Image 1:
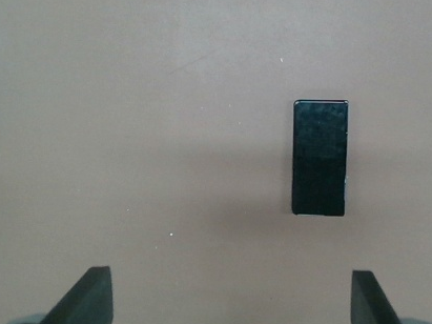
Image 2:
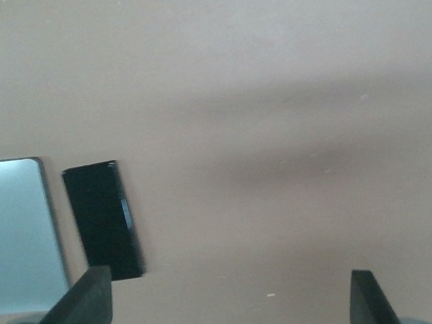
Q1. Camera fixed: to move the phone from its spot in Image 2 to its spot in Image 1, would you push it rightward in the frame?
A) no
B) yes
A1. B

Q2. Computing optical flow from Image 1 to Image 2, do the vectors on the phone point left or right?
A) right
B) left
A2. B

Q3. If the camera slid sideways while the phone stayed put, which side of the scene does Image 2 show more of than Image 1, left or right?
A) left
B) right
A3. B

